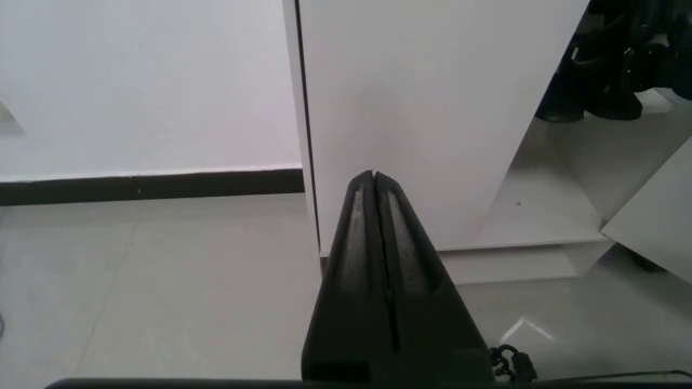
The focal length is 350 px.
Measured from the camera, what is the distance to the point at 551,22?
12.52 inches

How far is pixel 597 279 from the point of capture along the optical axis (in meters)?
0.732

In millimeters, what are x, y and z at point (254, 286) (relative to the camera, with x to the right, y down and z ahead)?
(-176, 176, 704)

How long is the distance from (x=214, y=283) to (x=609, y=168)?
0.772 m

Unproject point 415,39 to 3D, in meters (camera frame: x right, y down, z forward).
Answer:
(0.068, -0.148, 0.321)

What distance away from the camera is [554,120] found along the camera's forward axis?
0.462m

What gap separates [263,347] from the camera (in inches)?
25.00

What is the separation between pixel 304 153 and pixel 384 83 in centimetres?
12.1

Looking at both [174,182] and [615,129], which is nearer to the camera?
[615,129]

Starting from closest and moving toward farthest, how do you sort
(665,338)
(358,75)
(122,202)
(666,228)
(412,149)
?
1. (358,75)
2. (412,149)
3. (666,228)
4. (665,338)
5. (122,202)

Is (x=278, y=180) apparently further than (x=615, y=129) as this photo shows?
Yes

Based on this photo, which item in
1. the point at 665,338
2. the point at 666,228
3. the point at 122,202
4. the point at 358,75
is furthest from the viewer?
the point at 122,202

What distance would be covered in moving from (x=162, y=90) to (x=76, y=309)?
45.5 cm

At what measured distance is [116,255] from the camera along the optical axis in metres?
0.740

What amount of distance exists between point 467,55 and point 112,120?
26.26 inches

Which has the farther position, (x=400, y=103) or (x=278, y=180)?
(x=278, y=180)

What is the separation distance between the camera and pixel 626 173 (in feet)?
1.887

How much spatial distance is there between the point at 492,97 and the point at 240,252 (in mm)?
577

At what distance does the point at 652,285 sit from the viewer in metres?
0.725

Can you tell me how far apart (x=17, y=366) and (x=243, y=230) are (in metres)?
0.449

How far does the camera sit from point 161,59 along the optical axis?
60.5 cm

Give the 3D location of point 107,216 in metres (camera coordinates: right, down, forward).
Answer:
(-0.538, 0.039, 0.797)

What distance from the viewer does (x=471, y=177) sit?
1.528 feet
